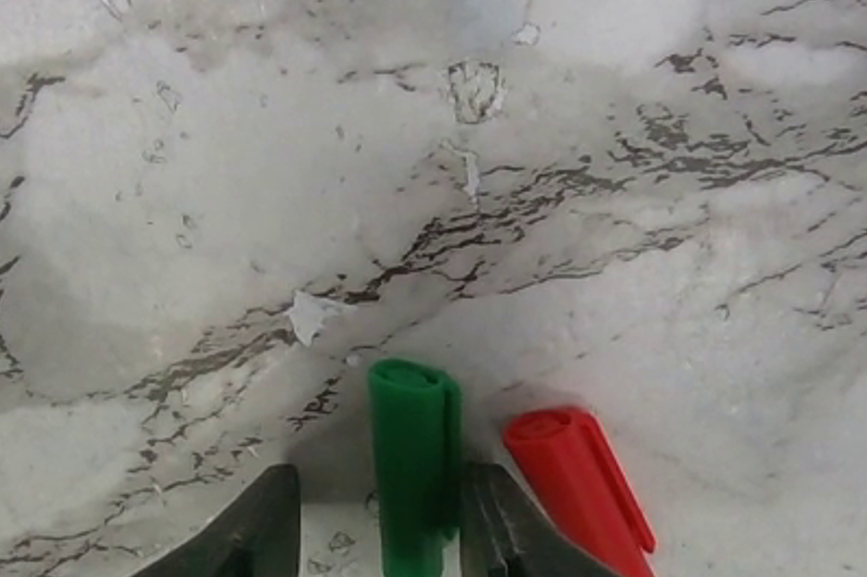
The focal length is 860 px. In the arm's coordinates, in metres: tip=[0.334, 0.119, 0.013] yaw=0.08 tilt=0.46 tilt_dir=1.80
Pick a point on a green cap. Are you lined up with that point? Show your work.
Green cap: pixel (412, 397)
Where the gripper would land: (380, 479)
Offset right in the image: about 0.006 m
Offset up in the image: about 0.019 m
Image right, in the arm's axes = (cos(yaw), sin(yaw)) = (cos(0.08), sin(0.08)) = (0.997, 0.080)
Image up, in the arm's axes = (-sin(yaw), cos(yaw)) = (-0.080, 0.997)
Move = offset right * image right + offset up * image up = 0.006 * (0.997, 0.080) + 0.019 * (-0.080, 0.997) = (0.004, 0.019) m
Goal = tip + move = (0.334, 0.119) + (0.004, 0.019) = (0.338, 0.138) m
Length of the move = sqrt(0.004^2 + 0.019^2) = 0.019 m
Lined up (within 0.02 m)? 0.019 < 0.02, so yes
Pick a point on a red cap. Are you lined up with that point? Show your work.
Red cap: pixel (563, 456)
Where the gripper would land: (380, 479)
Offset right in the image: about 0.031 m
Offset up in the image: about 0.008 m
Image right, in the arm's axes = (cos(yaw), sin(yaw)) = (cos(0.08), sin(0.08)) = (0.997, 0.080)
Image up, in the arm's axes = (-sin(yaw), cos(yaw)) = (-0.080, 0.997)
Move = offset right * image right + offset up * image up = 0.031 * (0.997, 0.080) + 0.008 * (-0.080, 0.997) = (0.030, 0.010) m
Goal = tip + move = (0.334, 0.119) + (0.030, 0.010) = (0.364, 0.129) m
Length of the move = sqrt(0.030^2 + 0.010^2) = 0.032 m
Lined up (within 0.02 m)? 0.032 >= 0.02, so no
